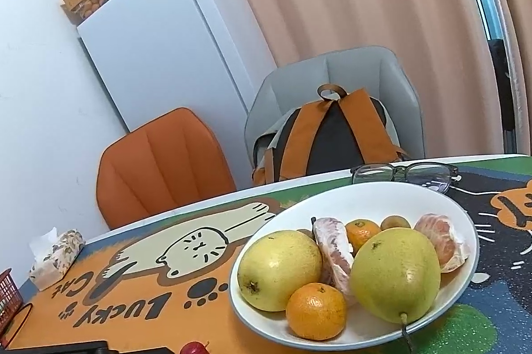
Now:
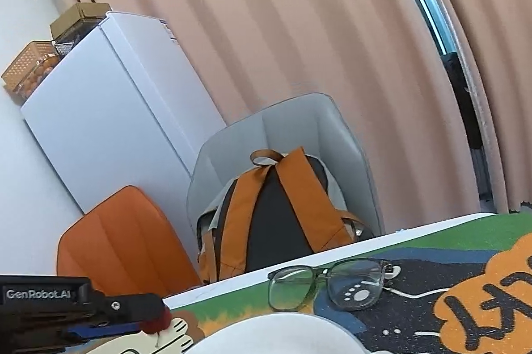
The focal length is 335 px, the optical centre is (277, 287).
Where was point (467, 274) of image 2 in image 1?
[513, 186]
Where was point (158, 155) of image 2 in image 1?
[216, 83]
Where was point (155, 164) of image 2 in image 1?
[211, 90]
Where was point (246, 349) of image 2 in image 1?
[347, 207]
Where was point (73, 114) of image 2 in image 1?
[133, 36]
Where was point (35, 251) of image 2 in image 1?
[77, 161]
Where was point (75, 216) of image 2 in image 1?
[120, 133]
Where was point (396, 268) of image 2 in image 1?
[458, 176]
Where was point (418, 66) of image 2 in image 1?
[465, 45]
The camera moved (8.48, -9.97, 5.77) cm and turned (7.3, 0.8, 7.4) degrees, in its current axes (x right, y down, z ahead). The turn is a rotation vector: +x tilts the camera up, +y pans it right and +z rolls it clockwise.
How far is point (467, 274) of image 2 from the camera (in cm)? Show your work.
Same point in image 1: (513, 186)
Lens distortion: too large to triangulate
Depth ≈ 26.2 cm
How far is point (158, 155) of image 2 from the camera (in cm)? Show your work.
Same point in image 1: (216, 83)
Lens distortion: too large to triangulate
Depth ≈ 96.5 cm
